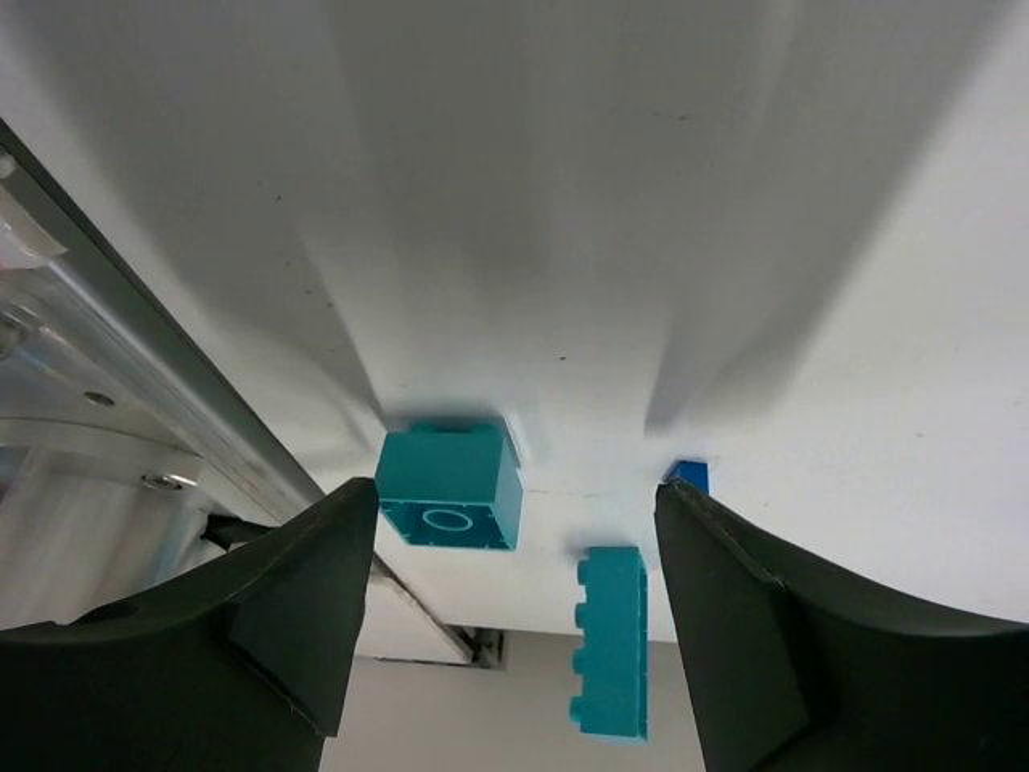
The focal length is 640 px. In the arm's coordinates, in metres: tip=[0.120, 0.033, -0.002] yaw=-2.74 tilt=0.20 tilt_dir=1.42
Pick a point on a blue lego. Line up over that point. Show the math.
Blue lego: at (608, 711)
Spot straight below the gripper: (522, 418)
Offset right in the image ≈ 0.035 m
Offset up in the image ≈ -0.095 m
Image right, in the arm's axes = (cos(yaw), sin(yaw)) = (cos(-2.74), sin(-2.74)) = (-0.920, -0.391)
Image up, in the arm's axes = (-sin(yaw), cos(yaw)) = (0.391, -0.920)
Move = offset right · image right + offset up · image up = 0.035 · (-0.920, -0.391) + (-0.095) · (0.391, -0.920) = (-0.069, 0.074) m
New position = tip + move = (0.120, 0.033) + (-0.069, 0.074) = (0.051, 0.107) m
Length of the move = √((-0.069)² + 0.074²) = 0.101 m
Lined up before the move (within 0.02 m)? 0.101 ≥ 0.02, so no
